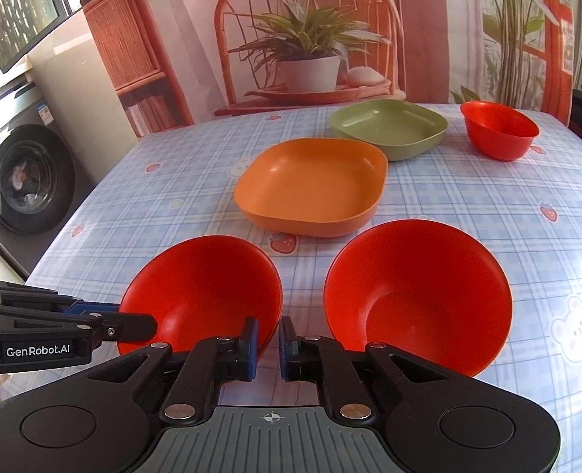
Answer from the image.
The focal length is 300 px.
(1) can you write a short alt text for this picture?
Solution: a robot gripper reaches toward colorful bowls on a table, with a potted plant on a chair behind them.
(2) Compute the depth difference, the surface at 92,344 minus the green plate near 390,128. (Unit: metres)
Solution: -0.265 m.
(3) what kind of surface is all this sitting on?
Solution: a table with a checked tablecloth
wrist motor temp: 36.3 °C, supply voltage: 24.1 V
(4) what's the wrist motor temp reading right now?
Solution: the wrist motor temp is 36.3 °C.
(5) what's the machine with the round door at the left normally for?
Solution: washing clothes
